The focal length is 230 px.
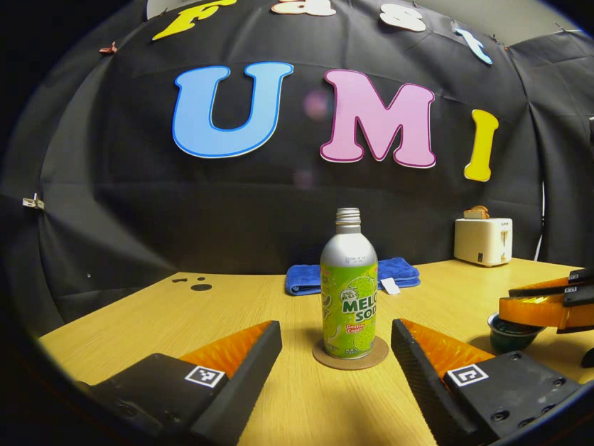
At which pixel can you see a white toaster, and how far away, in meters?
(483, 240), 0.529 meters

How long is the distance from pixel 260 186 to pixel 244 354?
51.3cm

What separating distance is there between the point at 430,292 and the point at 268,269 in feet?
1.402

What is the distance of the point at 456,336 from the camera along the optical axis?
22.7 cm

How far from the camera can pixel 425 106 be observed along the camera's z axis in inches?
21.07

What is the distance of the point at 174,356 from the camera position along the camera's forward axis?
0.224m

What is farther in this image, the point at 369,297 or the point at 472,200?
the point at 472,200

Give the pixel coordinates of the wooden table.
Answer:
(116, 315)

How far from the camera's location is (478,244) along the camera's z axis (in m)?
0.551

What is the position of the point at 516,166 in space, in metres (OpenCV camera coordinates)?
(0.854, -0.256, 0.552)

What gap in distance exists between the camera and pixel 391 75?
1.687 ft

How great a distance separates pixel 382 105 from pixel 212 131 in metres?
0.479

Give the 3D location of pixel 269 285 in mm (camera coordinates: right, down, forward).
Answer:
(-74, 181, 562)

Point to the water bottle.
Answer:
(349,292)

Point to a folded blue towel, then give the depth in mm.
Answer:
[398, 270], 543 mm

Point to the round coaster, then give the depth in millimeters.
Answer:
(351, 362), 216 millimeters

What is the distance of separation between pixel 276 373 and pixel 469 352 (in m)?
0.212

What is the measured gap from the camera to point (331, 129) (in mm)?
549

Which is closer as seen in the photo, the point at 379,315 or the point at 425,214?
the point at 379,315

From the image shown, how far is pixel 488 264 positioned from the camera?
0.507m

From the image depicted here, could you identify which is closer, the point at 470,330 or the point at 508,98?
the point at 470,330

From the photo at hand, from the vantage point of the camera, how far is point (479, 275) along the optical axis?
0.462 metres

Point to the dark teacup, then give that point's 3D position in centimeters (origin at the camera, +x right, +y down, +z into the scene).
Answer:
(506, 333), at (20.6, 13.6, 12.8)
